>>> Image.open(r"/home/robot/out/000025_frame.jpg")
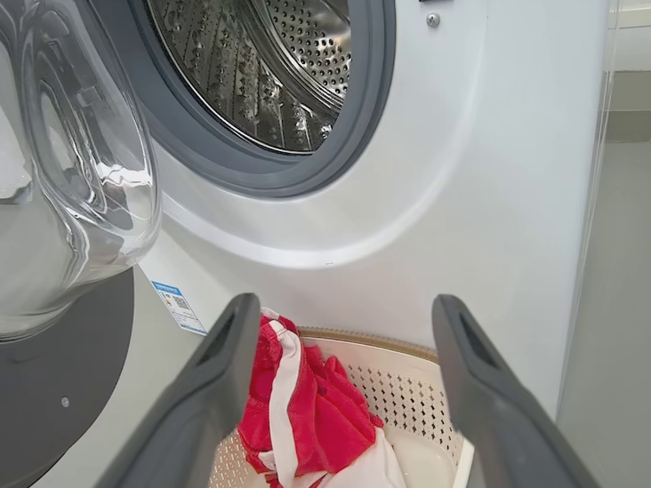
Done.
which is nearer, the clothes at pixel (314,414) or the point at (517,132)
The point at (517,132).
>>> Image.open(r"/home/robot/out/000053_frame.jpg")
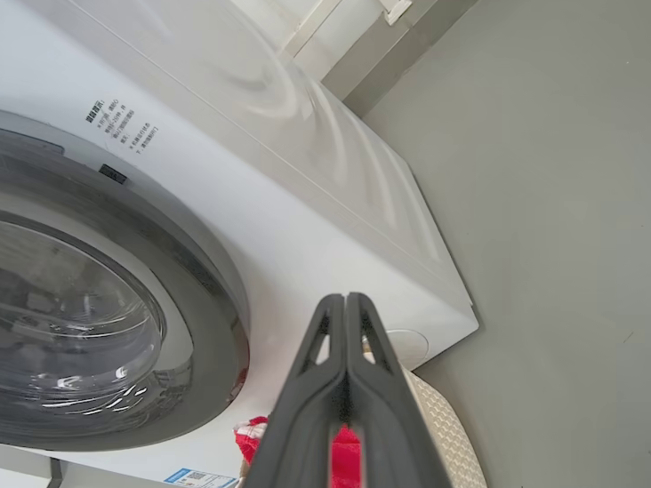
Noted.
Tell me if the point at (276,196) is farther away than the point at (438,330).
Nope.
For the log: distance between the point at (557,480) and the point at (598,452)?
4.8 cm.
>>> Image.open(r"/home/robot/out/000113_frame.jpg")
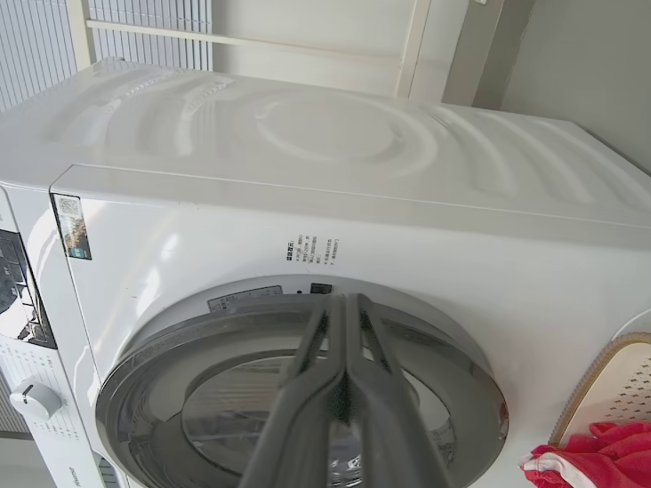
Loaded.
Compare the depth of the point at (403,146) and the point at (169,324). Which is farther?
The point at (403,146).
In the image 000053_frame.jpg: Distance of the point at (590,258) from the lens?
48.5 cm.
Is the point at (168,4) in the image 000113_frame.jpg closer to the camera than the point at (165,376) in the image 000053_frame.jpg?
Nope.
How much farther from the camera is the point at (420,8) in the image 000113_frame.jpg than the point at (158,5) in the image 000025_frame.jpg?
55.3 cm.
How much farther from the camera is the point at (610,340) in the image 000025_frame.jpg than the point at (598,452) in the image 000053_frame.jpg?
15.6 cm.
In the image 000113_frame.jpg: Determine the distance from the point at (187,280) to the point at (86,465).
39.3 cm.
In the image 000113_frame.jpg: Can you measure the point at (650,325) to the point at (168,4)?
121.7 cm.
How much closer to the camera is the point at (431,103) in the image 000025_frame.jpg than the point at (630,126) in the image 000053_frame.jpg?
21.6 cm.
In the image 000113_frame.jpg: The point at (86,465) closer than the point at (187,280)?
Nope.
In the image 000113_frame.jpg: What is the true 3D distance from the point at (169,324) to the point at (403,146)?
34.2 cm.
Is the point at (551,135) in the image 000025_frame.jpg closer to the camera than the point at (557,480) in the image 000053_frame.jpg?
Yep.
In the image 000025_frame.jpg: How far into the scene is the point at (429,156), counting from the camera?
32.7 cm.
